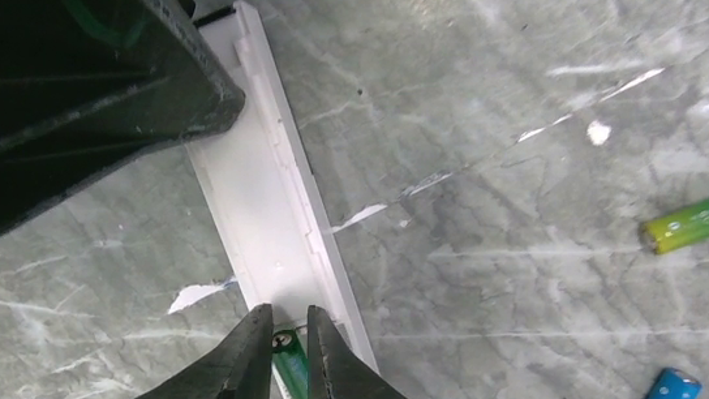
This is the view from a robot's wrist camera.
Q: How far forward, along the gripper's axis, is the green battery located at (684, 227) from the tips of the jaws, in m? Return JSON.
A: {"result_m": 0.016}
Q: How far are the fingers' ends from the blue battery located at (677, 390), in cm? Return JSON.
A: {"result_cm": 12.4}
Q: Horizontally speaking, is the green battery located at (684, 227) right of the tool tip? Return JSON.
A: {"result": true}
